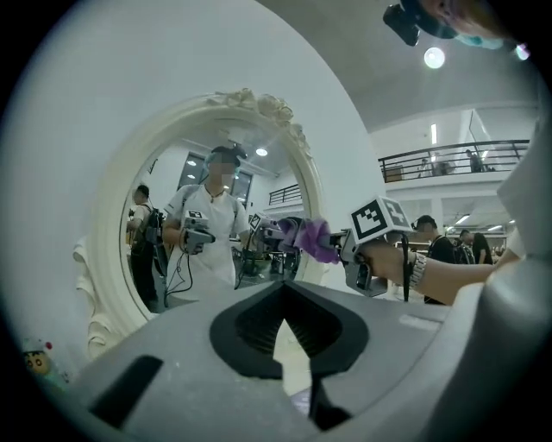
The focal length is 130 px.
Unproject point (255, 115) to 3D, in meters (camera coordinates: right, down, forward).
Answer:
(-0.057, -0.249, 0.261)

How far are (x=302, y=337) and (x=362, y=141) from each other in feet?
4.025

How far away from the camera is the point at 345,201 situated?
52.5cm

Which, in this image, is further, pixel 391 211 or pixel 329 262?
pixel 329 262

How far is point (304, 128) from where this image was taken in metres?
0.376

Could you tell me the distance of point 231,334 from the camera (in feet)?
0.146

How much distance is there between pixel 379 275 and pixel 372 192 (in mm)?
905

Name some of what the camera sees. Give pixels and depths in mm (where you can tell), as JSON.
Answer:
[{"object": "cloth", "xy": [316, 239], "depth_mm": 322}, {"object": "mirror", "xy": [194, 259]}]

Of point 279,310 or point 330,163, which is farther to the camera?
point 330,163

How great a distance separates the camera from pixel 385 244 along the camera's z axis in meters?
0.181

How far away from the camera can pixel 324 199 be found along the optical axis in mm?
400

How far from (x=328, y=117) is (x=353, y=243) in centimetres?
59.3

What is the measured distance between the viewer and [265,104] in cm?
25.6

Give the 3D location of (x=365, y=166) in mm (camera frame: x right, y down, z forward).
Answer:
(604, -374, 788)

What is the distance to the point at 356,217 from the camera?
20.1 cm

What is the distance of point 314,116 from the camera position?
41.9cm

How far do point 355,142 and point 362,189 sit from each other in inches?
12.58

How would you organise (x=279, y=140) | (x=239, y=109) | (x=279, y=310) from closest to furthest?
1. (x=279, y=310)
2. (x=239, y=109)
3. (x=279, y=140)
